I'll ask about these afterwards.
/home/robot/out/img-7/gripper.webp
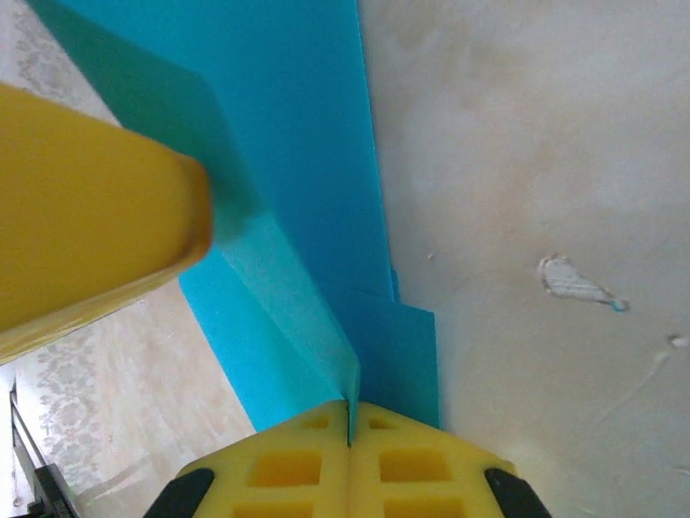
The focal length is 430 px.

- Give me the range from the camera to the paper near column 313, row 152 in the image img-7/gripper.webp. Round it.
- Approx. 4 inches
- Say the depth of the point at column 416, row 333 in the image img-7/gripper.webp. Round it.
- Approx. 3 inches
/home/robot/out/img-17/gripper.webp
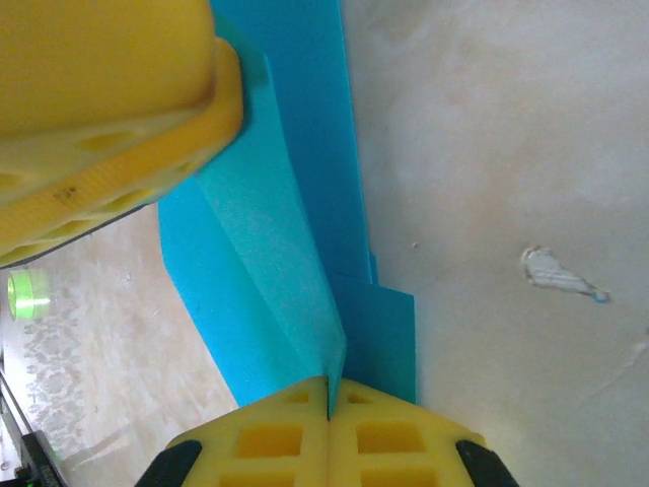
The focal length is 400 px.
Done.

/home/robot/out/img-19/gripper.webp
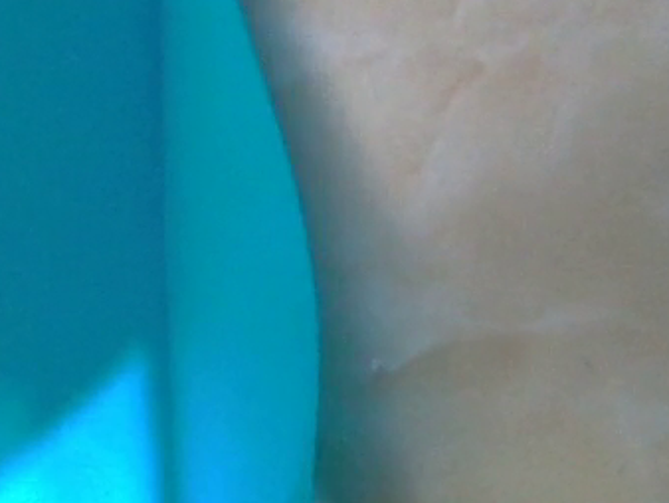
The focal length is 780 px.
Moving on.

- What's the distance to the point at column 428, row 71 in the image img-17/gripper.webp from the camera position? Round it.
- Approx. 3 inches
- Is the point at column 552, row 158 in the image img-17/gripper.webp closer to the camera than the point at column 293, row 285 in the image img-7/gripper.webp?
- Yes
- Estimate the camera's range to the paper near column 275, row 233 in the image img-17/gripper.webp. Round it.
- Approx. 3 inches
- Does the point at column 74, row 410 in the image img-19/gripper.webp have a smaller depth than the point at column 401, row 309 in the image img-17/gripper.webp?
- No
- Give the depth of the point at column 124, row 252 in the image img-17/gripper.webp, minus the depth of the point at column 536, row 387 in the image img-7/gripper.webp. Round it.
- 5 inches
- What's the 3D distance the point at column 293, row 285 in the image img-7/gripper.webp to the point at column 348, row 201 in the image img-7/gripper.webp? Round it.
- Approx. 1 inch
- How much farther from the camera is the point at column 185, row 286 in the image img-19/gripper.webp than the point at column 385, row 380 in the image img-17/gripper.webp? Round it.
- 1 inch
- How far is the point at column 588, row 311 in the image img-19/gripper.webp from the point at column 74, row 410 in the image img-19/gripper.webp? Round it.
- Approx. 3 inches
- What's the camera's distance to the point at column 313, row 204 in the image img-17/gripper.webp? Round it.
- Approx. 4 inches
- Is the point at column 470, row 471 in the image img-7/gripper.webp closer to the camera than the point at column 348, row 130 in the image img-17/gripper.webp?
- Yes
